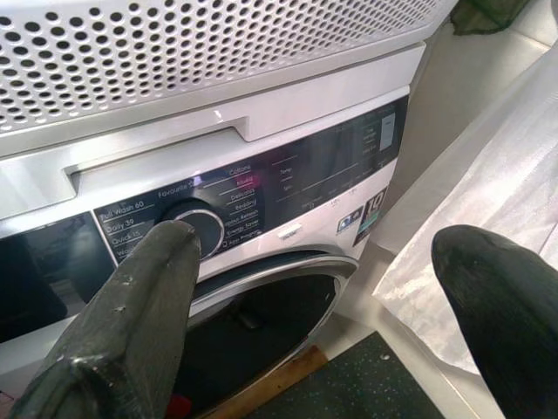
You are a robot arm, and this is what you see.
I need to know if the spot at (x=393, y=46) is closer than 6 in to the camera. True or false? false
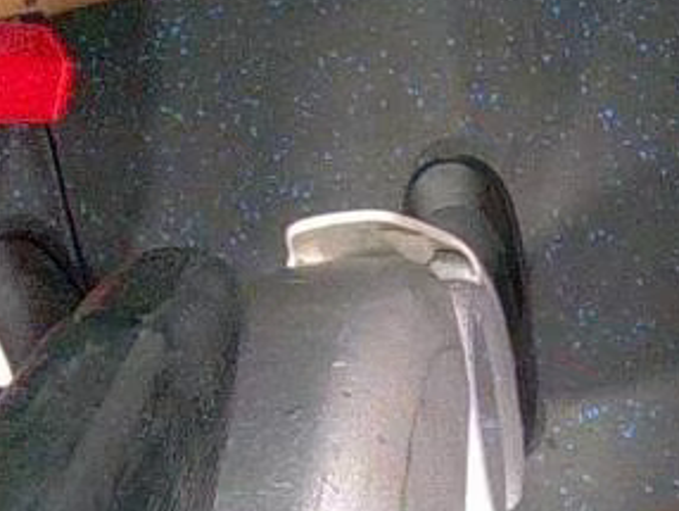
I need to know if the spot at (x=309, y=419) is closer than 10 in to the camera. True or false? true
